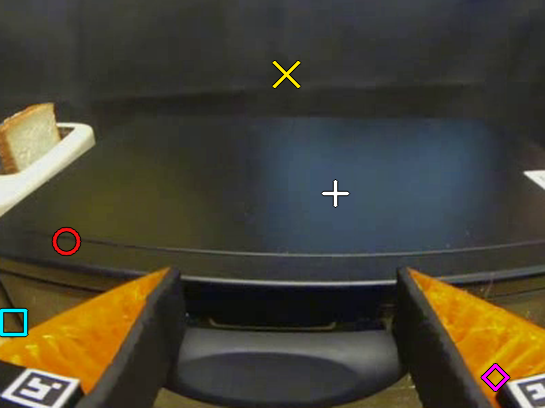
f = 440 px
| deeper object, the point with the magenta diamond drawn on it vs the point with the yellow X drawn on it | The point with the yellow X drawn on it. |
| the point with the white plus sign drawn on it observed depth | 219 mm. |
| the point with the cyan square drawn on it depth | 181 mm. |
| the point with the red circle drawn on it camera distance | 174 mm. |
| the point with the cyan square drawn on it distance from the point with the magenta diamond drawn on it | 199 mm. |
